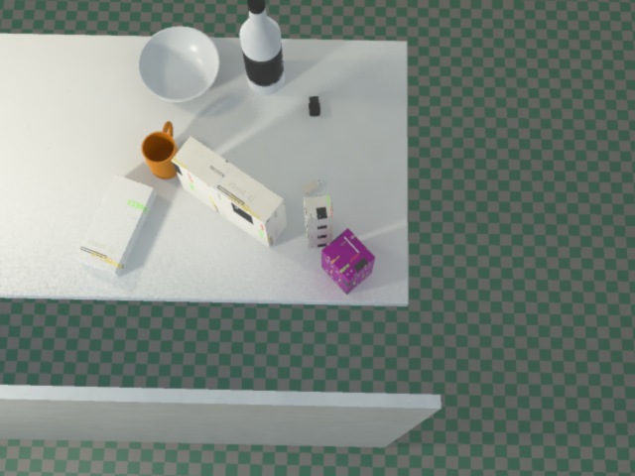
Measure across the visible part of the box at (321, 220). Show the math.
Real span ≈ 4.8 cm
Edge pixels: (306, 222), (332, 220)
Span in the image = √((332 − 306)² + (222 − 220)²) = 26 px
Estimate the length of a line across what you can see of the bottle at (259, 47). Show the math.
Real span ≈ 7.2 cm
Edge pixels: (242, 49), (280, 45)
Span in the image = √((280 − 242)² + (49 − 45)²) = 38 px
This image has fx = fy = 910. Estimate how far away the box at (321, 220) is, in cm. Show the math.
Distance from the camera = focal length × real span ÷ span in the image = 910 × 4.8 ÷ 26 = 168.0 cm
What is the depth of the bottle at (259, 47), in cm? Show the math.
Distance from the camera = focal length × real span ÷ span in the image = 910 × 7.2 ÷ 38 = 172.4 cm
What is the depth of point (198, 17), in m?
2.799
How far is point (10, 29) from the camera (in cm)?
278.9
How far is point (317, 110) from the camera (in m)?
1.827
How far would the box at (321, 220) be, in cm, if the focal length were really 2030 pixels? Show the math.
Distance from the camera = focal length × real span ÷ span in the image = 2030 × 4.8 ÷ 26 = 374.8 cm
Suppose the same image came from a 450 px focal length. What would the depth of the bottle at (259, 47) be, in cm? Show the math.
Distance from the camera = focal length × real span ÷ span in the image = 450 × 7.2 ÷ 38 = 85.3 cm
